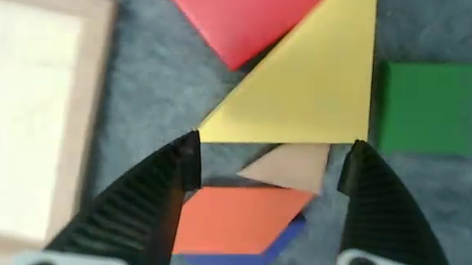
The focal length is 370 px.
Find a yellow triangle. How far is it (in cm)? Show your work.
Position in the image: (307, 93)
Edge pixels: (283, 38), (368, 121)
Span in the image = √((368 - 283)² + (121 - 38)²) = 119 px
True span ≈ 4.7 cm
Distance = focal length · true span / span in the image = 370 · 4.7 / 119 = 14.6 cm
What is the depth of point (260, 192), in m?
0.157
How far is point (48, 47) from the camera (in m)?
0.149
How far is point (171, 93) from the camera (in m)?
0.154
